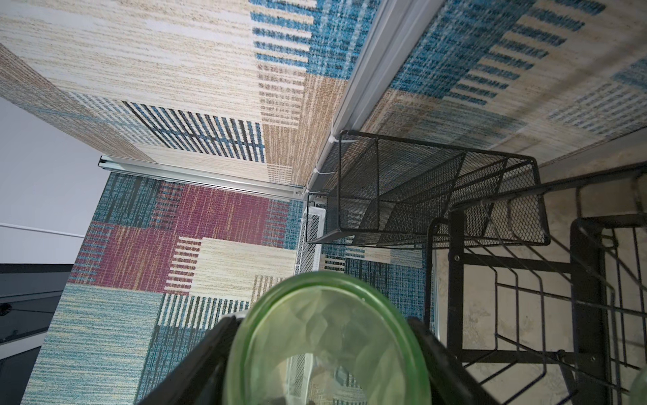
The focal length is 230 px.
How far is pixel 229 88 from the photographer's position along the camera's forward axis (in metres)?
0.319

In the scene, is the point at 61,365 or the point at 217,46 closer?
the point at 217,46

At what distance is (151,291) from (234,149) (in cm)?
40.5

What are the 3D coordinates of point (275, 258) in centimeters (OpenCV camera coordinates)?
(-12.7, 15.5, 64.8)

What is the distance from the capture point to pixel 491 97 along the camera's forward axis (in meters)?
0.303

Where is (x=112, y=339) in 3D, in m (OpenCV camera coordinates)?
(-0.486, 0.306, 0.533)

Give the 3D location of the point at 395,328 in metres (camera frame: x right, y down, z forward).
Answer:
(0.025, 0.040, 0.076)

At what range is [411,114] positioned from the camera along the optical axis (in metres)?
0.350

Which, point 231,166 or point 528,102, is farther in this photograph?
point 231,166

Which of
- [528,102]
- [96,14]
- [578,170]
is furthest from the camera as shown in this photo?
[578,170]

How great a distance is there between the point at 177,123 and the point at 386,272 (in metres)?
0.635

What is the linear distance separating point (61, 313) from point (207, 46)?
68.1cm

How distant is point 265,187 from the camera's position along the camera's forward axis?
2.190ft

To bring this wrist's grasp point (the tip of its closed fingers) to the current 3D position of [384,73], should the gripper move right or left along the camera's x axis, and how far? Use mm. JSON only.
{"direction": "right", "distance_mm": 58}

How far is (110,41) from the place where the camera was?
25.9 cm

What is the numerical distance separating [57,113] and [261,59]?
0.432 m

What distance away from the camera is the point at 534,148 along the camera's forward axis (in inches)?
15.01

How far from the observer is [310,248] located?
621mm

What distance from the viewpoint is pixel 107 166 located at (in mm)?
605

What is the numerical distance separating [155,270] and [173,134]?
34.8cm

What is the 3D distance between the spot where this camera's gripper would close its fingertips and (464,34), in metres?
0.291

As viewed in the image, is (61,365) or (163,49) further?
(61,365)

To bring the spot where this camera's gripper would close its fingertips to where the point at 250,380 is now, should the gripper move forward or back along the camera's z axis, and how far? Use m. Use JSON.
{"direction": "back", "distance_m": 0.024}

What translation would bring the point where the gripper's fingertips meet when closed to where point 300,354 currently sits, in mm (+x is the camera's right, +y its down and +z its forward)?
(-6, -1, -17)

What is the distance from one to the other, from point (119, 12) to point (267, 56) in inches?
5.79

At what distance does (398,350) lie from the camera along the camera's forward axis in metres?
0.073

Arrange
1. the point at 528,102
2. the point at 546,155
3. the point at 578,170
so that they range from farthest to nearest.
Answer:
the point at 546,155
the point at 578,170
the point at 528,102
